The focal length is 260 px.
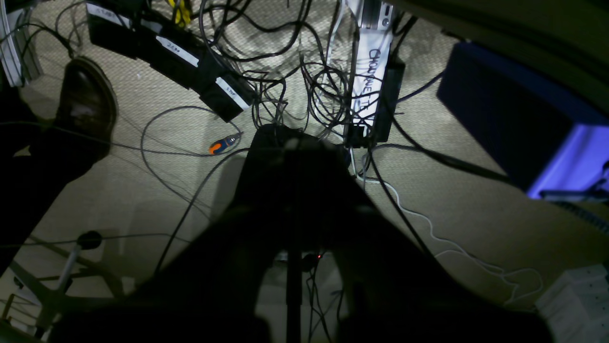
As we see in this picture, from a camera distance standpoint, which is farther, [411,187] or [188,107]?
[411,187]

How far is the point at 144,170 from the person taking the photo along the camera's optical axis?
0.83 m

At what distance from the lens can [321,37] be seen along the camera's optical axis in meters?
0.59

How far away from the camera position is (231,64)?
2.052 feet

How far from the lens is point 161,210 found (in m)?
0.94

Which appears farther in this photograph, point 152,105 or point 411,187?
point 411,187

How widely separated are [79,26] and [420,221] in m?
1.19

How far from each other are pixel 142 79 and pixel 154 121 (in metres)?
0.12

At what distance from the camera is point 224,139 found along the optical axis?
75.1 centimetres

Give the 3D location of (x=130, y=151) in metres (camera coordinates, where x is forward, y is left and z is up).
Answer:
(0.791, 0.550, 0.070)

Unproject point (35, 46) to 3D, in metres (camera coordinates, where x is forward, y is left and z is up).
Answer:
(0.600, 0.653, 0.305)

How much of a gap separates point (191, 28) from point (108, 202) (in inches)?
28.39

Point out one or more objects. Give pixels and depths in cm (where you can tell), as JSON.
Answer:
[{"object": "brown shoe", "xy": [85, 105], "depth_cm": 65.1}, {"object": "carpeted floor", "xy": [156, 190], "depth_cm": 88.3}, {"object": "white labelled strip", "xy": [370, 81]}]

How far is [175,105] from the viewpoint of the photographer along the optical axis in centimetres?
69.2

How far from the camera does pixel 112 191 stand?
2.927ft

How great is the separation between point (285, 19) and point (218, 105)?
251 mm

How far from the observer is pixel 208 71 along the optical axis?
0.59m
